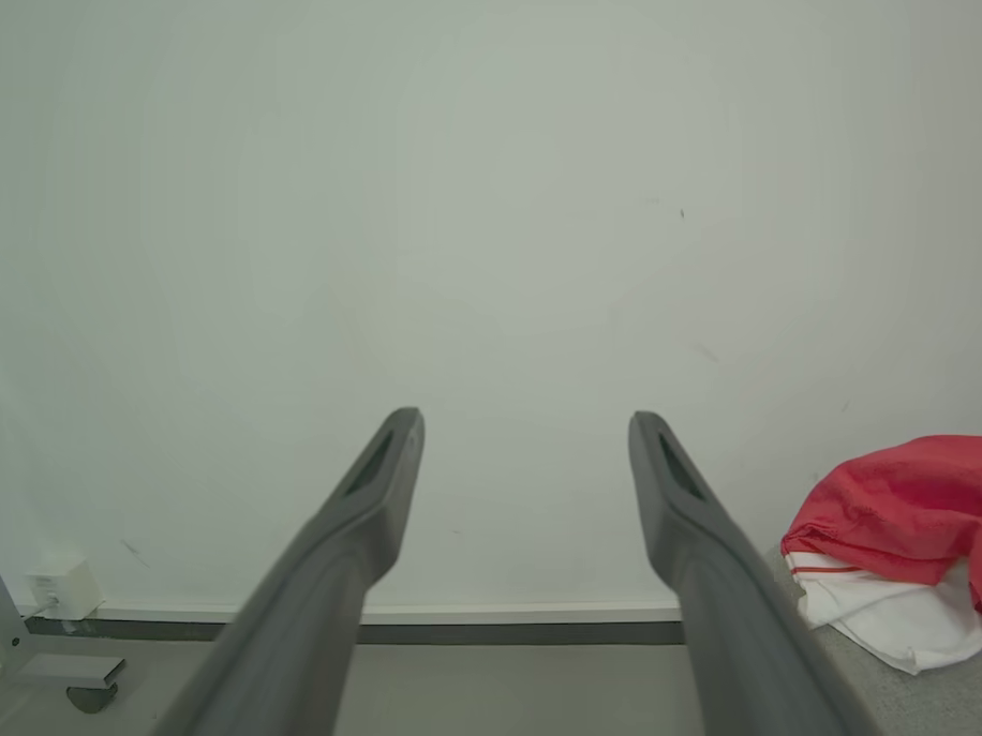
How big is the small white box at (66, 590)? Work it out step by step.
Real size ≈ 9.5 cm
Endpoints: (35, 603), (94, 579)
Size in pixels = √((94 − 35)² + (603 − 579)²) = 64 px
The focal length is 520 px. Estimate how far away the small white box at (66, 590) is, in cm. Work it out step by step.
Depth = focal length × real size / size in pixels = 520 × 9.5 / 64 = 77.2 cm
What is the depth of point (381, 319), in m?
0.658
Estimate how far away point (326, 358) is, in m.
0.684
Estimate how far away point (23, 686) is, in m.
0.740
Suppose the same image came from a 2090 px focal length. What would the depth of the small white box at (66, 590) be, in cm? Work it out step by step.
Depth = focal length × real size / size in pixels = 2090 × 9.5 / 64 = 310.2 cm
